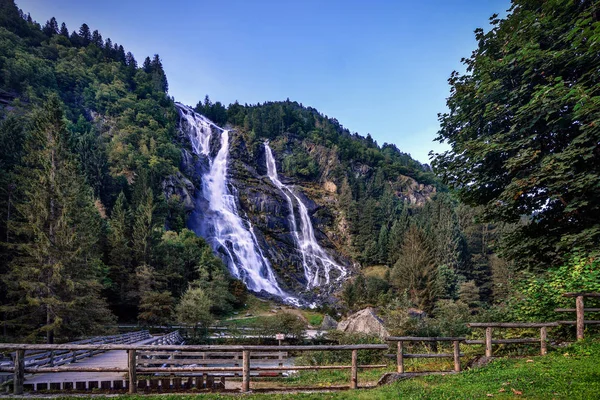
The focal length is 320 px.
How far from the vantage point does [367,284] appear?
1880 inches

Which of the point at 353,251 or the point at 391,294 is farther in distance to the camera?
the point at 353,251

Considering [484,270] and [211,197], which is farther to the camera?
[211,197]

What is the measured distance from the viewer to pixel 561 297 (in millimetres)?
8859

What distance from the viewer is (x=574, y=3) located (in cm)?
926

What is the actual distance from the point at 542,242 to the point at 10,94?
87.8 m

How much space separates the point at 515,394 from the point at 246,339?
81.5ft

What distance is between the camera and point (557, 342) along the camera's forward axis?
29.5 ft

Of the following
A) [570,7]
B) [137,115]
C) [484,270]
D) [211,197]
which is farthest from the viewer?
[137,115]

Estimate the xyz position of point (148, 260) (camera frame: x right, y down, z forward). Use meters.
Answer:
(-17.90, 7.15, 37.97)

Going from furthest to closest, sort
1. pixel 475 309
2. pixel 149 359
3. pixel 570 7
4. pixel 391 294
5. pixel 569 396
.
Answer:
pixel 391 294 → pixel 475 309 → pixel 149 359 → pixel 570 7 → pixel 569 396

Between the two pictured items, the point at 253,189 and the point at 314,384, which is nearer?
the point at 314,384

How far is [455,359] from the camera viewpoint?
8609 mm

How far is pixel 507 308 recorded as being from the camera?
1081 centimetres

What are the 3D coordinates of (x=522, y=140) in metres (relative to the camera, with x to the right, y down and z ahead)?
(6.65, -1.78, 9.60)

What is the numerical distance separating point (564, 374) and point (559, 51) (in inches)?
317

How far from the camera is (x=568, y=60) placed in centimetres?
908

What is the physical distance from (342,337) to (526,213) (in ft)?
46.3

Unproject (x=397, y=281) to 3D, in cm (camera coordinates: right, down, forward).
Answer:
(1243, 1039, 4097)

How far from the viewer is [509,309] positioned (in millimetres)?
10625

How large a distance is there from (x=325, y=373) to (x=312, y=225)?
60.0 meters

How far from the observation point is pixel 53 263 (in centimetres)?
1898

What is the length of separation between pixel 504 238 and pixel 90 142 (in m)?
64.4
